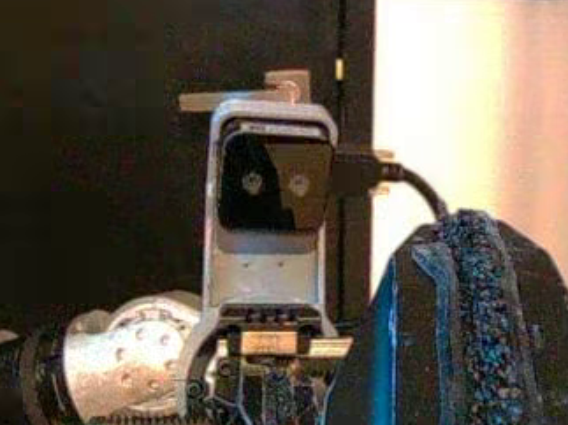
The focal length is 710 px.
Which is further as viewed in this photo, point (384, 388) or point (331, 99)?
point (331, 99)

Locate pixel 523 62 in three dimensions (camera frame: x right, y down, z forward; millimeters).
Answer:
(280, -177, 795)

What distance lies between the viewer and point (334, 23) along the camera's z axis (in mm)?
804

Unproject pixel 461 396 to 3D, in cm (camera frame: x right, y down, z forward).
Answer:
(1.8, 1.9, 7.2)

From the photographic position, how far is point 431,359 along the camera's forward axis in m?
0.076

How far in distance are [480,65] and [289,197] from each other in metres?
0.624

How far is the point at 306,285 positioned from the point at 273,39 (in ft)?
1.936

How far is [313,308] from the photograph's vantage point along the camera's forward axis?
26.9 centimetres

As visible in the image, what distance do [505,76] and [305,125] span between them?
0.626 metres

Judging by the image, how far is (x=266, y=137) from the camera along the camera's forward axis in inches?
9.58

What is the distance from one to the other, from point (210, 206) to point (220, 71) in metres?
0.594

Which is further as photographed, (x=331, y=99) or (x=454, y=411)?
(x=331, y=99)

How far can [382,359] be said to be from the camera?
0.079 metres

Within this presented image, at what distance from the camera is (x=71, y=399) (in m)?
0.346

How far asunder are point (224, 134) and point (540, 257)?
6.67 inches

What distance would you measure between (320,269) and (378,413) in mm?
195

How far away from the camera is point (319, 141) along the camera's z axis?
0.809ft

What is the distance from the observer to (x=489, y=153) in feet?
2.721

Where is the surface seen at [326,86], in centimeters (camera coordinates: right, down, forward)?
(5.0, -14.8, 82.5)

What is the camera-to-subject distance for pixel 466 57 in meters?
0.804
